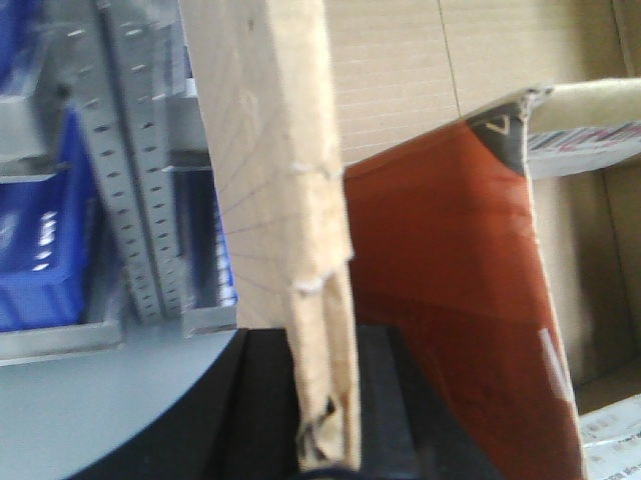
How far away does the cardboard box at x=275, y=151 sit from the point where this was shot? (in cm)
8.4

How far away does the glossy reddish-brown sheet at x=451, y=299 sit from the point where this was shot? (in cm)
16.2

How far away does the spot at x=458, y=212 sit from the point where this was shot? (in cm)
15.0

